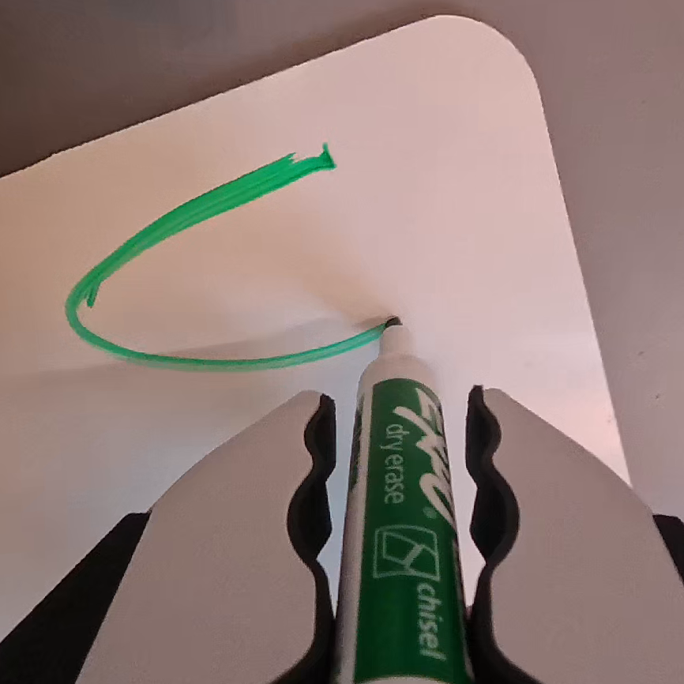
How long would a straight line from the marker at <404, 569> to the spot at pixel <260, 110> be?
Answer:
11.4 centimetres
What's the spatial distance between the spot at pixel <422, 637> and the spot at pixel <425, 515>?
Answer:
2.1 centimetres
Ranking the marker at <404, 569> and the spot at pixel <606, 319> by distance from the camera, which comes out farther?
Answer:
the spot at pixel <606, 319>
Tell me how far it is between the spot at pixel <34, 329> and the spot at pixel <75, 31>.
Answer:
6.7 centimetres
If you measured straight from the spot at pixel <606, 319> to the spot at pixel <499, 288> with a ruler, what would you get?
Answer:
2.9 centimetres
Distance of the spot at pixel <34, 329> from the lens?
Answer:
16.5 centimetres
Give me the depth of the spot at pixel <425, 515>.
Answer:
8.7 centimetres
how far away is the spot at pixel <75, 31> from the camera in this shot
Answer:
15.7 centimetres
